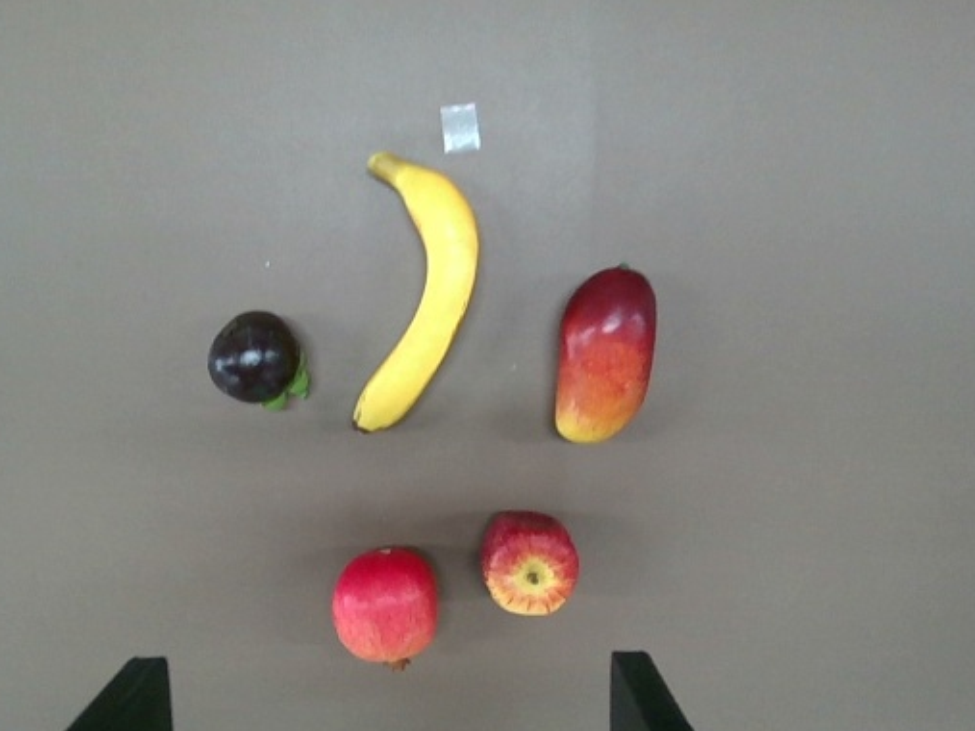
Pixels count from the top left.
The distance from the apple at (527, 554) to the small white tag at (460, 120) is 297 millimeters.
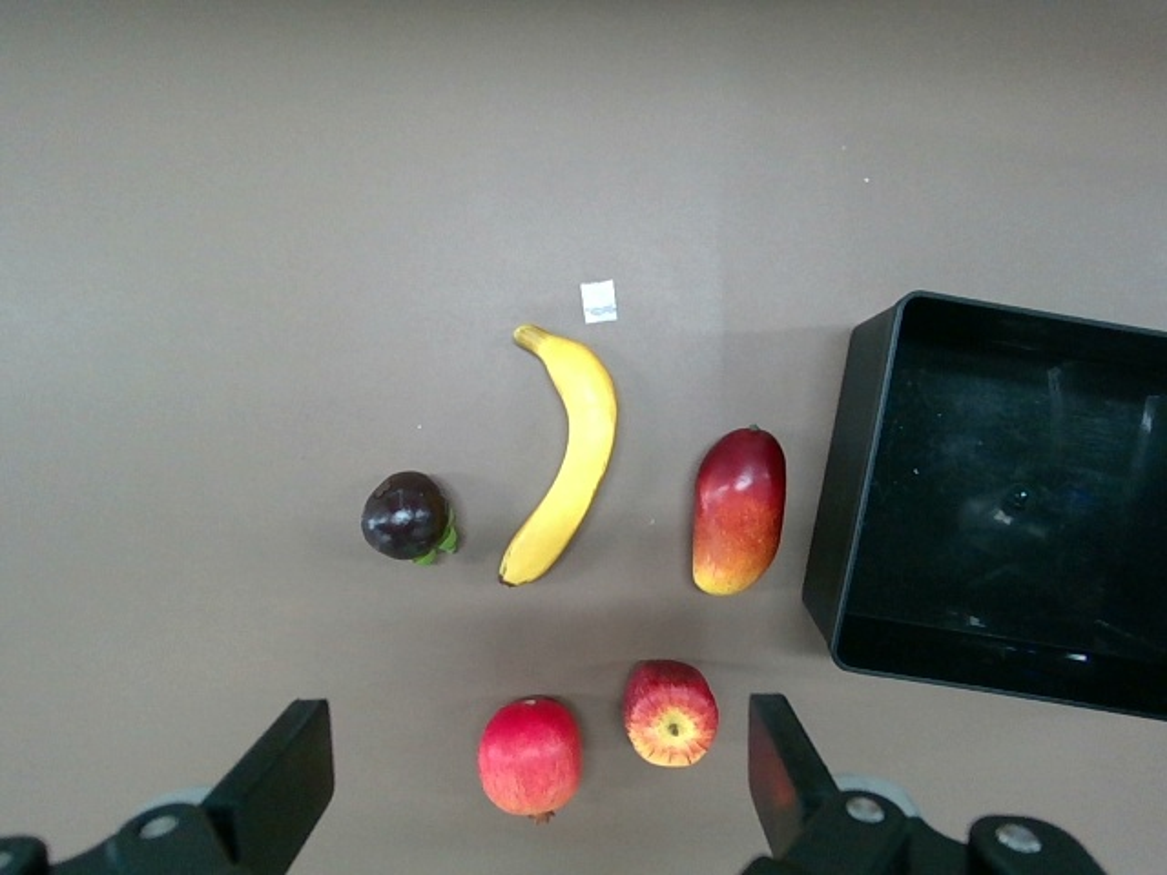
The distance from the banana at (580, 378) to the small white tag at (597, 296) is 70 millimeters.
